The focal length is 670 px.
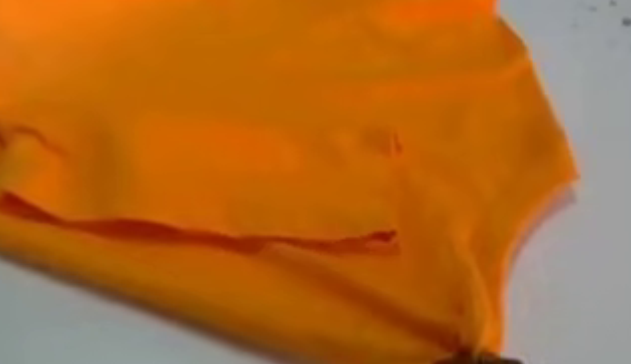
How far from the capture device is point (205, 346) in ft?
0.817

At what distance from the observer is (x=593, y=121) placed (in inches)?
15.40

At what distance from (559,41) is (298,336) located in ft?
1.051

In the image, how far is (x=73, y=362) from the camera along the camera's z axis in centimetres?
23.9

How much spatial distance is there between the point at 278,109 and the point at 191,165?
0.061m

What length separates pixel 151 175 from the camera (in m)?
0.301

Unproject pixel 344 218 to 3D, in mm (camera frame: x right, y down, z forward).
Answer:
(14, 16, 294)

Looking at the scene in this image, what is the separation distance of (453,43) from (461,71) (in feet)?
0.108

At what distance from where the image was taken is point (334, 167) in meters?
0.321

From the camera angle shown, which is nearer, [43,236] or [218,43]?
[43,236]

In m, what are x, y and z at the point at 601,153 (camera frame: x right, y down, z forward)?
(0.167, -0.017, 0.369)

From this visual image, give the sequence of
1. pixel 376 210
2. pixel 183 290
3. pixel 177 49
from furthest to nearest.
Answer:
pixel 177 49, pixel 376 210, pixel 183 290

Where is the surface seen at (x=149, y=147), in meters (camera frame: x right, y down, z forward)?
(-0.071, -0.015, 0.313)

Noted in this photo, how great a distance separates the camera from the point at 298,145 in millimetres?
330

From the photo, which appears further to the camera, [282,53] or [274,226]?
[282,53]

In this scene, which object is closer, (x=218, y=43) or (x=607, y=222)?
(x=607, y=222)

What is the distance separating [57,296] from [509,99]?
0.832 ft

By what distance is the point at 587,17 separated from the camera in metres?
0.497

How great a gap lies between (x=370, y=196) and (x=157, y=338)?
111 mm

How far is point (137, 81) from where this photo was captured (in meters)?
0.355

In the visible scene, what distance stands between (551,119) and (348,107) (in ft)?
0.377

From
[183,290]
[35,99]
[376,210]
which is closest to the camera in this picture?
[183,290]

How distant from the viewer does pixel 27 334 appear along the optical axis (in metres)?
0.245
